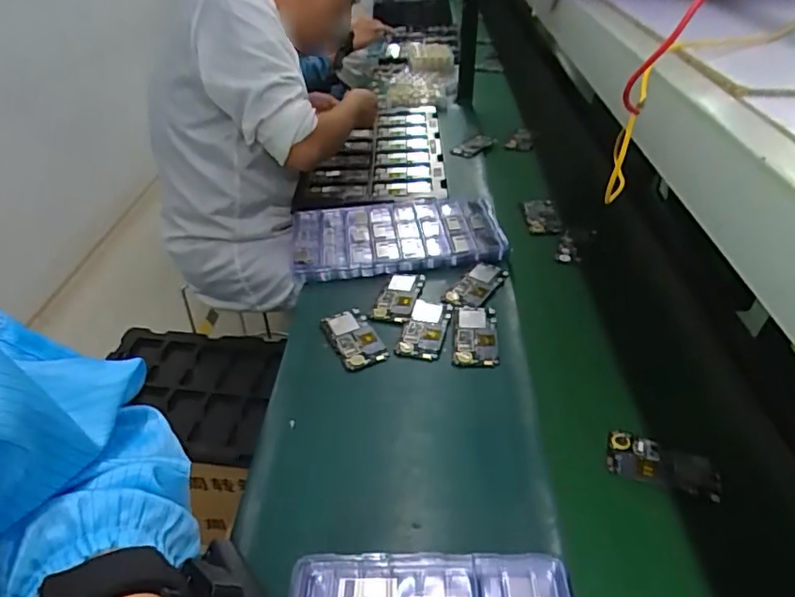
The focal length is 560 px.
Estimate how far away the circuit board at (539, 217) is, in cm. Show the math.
Edges: (523, 217), (559, 217)
Actual size: about 6.5 cm
Size in the image = 559 - 523 = 36 px
Depth = focal length * actual size / size in the image = 560 * 6.5 / 36 = 101.1 cm
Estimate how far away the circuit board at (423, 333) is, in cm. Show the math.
Edges: (432, 302), (416, 358)
Actual size: about 8.6 cm
Size in the image = sqrt((432 - 416)^2 + (358 - 302)^2) = 58 px
Depth = focal length * actual size / size in the image = 560 * 8.6 / 58 = 83.0 cm
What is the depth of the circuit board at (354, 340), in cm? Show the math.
Edges: (338, 313), (371, 365)
Actual size: about 9.0 cm
Size in the image = sqrt((371 - 338)^2 + (365 - 313)^2) = 62 px
Depth = focal length * actual size / size in the image = 560 * 9.0 / 62 = 81.3 cm
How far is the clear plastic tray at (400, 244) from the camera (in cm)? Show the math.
Edges: (292, 250), (501, 228)
Actual size: about 36.3 cm
Size in the image = sqrt((501 - 292)^2 + (250 - 228)^2) = 210 px
Depth = focal length * actual size / size in the image = 560 * 36.3 / 210 = 96.8 cm
